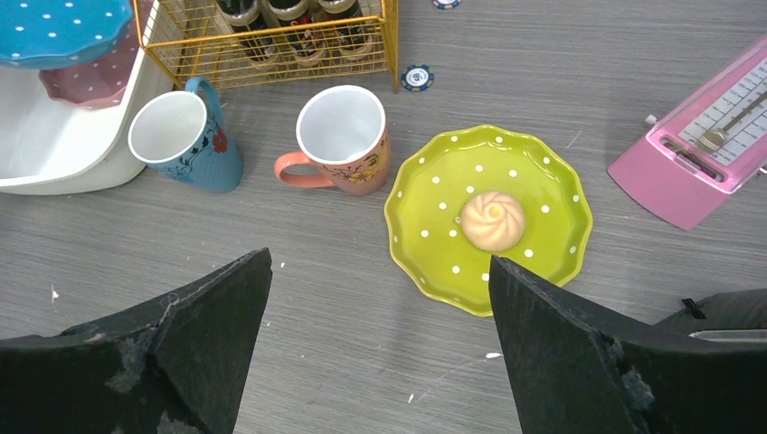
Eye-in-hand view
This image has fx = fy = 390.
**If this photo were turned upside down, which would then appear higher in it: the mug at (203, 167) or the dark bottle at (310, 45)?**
The mug

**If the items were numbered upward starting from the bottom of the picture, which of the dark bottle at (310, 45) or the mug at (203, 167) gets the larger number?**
The dark bottle

